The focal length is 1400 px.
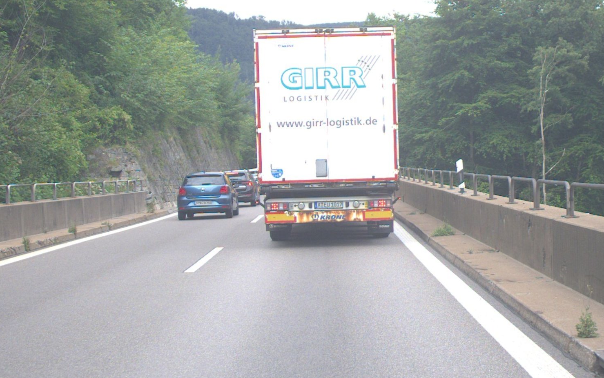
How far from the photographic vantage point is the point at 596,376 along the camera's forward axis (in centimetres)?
996

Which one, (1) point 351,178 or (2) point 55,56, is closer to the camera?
(1) point 351,178

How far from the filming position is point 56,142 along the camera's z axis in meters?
48.3

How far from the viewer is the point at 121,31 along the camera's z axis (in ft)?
196

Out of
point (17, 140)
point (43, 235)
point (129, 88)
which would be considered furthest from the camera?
point (129, 88)

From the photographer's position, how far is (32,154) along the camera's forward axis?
47396mm

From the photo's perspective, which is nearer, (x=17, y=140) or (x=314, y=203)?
(x=314, y=203)

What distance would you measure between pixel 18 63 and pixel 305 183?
25.9 m

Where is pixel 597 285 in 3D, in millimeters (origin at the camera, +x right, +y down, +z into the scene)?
(2931, 947, 13822)

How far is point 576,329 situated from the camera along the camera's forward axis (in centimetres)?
1162

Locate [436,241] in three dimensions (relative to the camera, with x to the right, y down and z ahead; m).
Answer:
(2.52, 0.98, 26.15)

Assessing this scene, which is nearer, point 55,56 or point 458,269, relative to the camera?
point 458,269

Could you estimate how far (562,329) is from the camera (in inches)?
459

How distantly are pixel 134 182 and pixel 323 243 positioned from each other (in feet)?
73.0

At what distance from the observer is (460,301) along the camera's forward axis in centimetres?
1528

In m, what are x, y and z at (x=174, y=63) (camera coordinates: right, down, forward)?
(-5.93, -5.79, 65.08)

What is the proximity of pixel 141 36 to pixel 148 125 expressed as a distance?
6.65m

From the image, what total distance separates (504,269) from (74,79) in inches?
1537

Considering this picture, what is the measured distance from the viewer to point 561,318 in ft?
40.1

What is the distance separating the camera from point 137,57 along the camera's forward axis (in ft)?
188

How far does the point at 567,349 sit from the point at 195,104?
195 feet

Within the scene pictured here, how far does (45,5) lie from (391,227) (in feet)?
96.4

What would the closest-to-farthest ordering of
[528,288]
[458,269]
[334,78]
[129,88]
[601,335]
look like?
[601,335] → [528,288] → [458,269] → [334,78] → [129,88]
